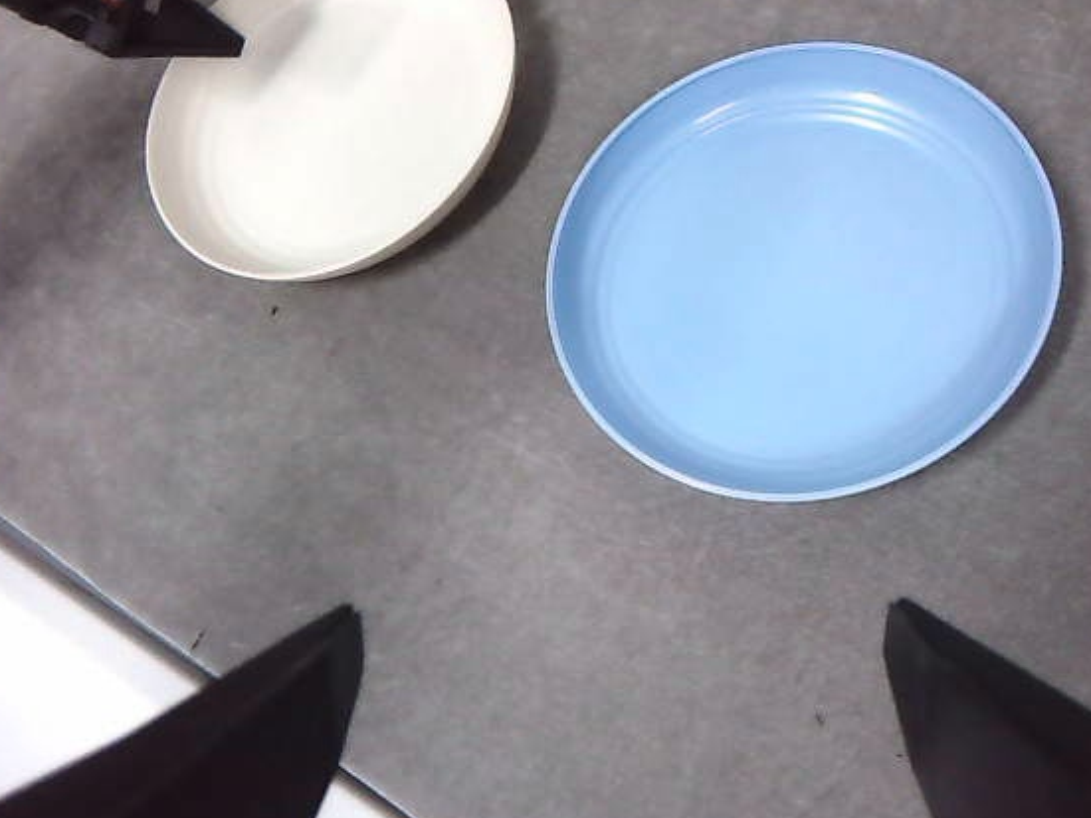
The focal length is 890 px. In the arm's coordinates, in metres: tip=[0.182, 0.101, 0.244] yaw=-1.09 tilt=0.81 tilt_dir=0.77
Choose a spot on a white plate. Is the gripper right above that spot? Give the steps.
White plate: pixel (301, 157)
Spot straight below the gripper: (804, 733)
Gap right in the image ≈ -0.231 m
Gap up in the image ≈ 0.282 m
Image right, in the arm's axes = (cos(yaw), sin(yaw)) = (cos(-1.09), sin(-1.09)) = (0.462, -0.887)
Image up, in the arm's axes = (-sin(yaw), cos(yaw)) = (0.887, 0.462)
Move = gap right · image right + gap up · image up = -0.231 · (0.462, -0.887) + 0.282 · (0.887, 0.462) = (0.143, 0.335) m
Goal = tip + move = (0.182, 0.101) + (0.143, 0.335) = (0.325, 0.436) m
Length of the move = √(0.143² + 0.335²) = 0.364 m
Lined up (within 0.02 m)? 0.364 ≥ 0.02, so no
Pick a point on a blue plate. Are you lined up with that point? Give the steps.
Blue plate: pixel (802, 276)
Spot straight below the gripper: (804, 733)
Gap right in the image ≈ 0.014 m
Gap up in the image ≈ 0.179 m
Image right, in the arm's axes = (cos(yaw), sin(yaw)) = (cos(-1.09), sin(-1.09)) = (0.462, -0.887)
Image up, in the arm's axes = (-sin(yaw), cos(yaw)) = (0.887, 0.462)
Move = gap right · image right + gap up · image up = 0.014 · (0.462, -0.887) + 0.179 · (0.887, 0.462) = (0.165, 0.070) m
Goal = tip + move = (0.182, 0.101) + (0.165, 0.070) = (0.347, 0.171) m
Length of the move = √(0.165² + 0.070²) = 0.179 m
Lined up (within 0.02 m)? 0.179 ≥ 0.02, so no
